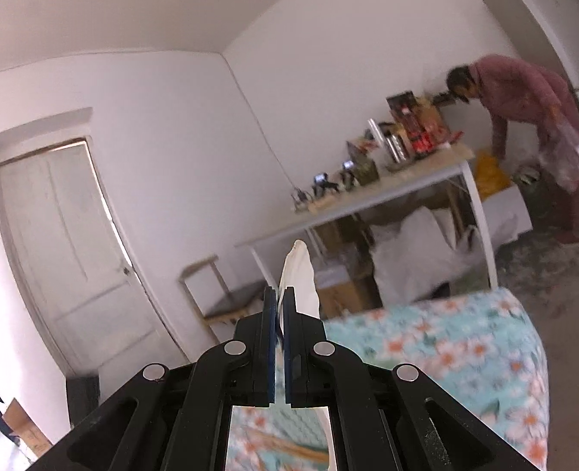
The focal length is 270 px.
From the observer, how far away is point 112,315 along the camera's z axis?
1.426m

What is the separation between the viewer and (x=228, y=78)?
2490 mm

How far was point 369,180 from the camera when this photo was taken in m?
1.225

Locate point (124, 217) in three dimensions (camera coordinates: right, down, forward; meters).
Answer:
(-1.086, -0.115, 1.499)

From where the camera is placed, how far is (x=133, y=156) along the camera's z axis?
160.2cm

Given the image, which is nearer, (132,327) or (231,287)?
(132,327)

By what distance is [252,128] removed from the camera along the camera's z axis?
2.553 m

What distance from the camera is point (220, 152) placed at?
2.186 meters

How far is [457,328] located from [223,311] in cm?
134.2

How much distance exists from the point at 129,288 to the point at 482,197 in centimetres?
240.0

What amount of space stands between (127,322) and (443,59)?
2.967 meters

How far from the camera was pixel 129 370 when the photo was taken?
4.535ft

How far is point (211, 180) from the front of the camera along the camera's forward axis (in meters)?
2.053

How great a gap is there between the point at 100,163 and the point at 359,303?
1867 millimetres

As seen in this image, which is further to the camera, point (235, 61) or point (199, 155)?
point (235, 61)

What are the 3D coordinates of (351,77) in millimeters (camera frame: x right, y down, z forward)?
(529, -1316, 1891)

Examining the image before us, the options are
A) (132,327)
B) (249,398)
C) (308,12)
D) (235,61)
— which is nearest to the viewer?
(249,398)

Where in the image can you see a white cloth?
(298, 275)
